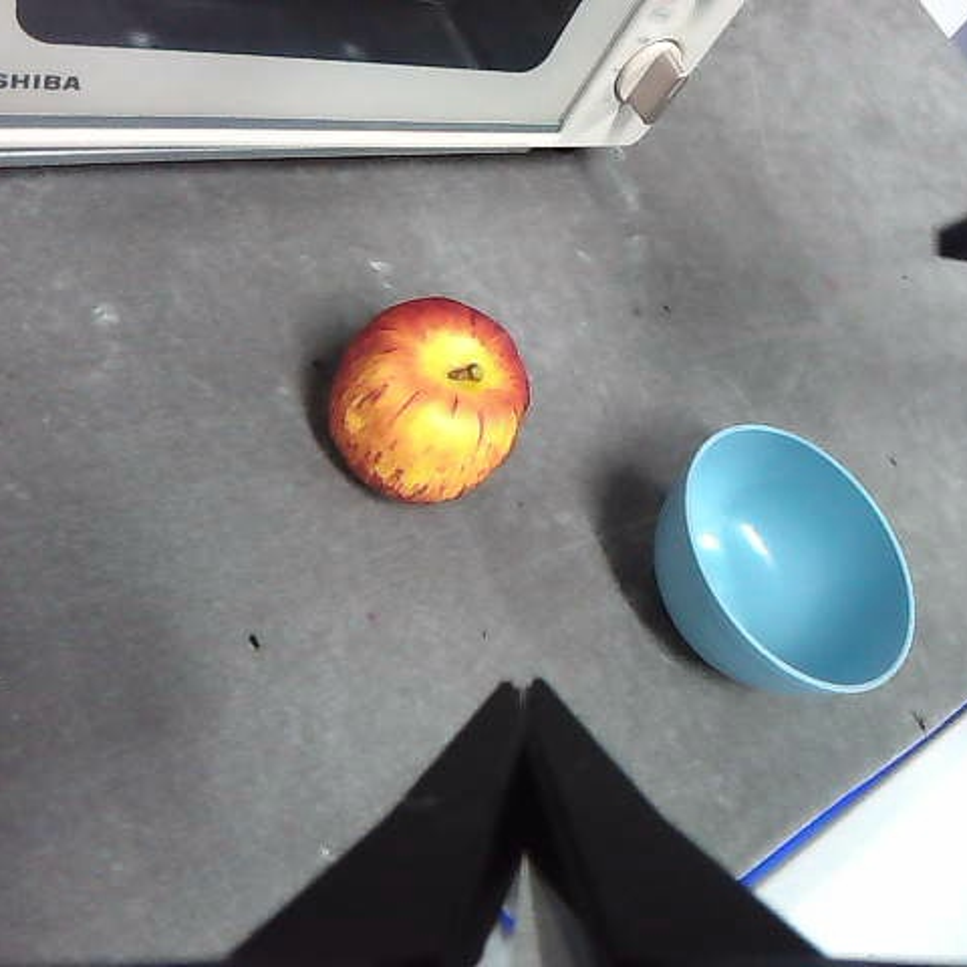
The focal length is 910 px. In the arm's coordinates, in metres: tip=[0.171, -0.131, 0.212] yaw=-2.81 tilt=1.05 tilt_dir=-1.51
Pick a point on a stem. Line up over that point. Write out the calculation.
Stem: at (462, 373)
Going straight down, the gripper lands at: (238, 952)
Gap right in the picture ~ 0.034 m
Gap up in the picture ~ 0.182 m
Picture right, in the arm's axes = (cos(yaw), sin(yaw)) = (cos(-2.81), sin(-2.81)) = (-0.946, -0.326)
Picture up, in the arm's axes = (-sin(yaw), cos(yaw)) = (0.326, -0.946)
Move = gap right * picture right + gap up * picture up = 0.034 * (-0.946, -0.326) + 0.182 * (0.326, -0.946) = (0.027, -0.183) m
Target = tip + move = (0.171, -0.131) + (0.027, -0.183) = (0.198, -0.314) m
Distance to move = sqrt(0.027**2 + (-0.183)**2) = 0.185 m
Already lined up (within 0.02 m)? 0.185 >= 0.02, so no
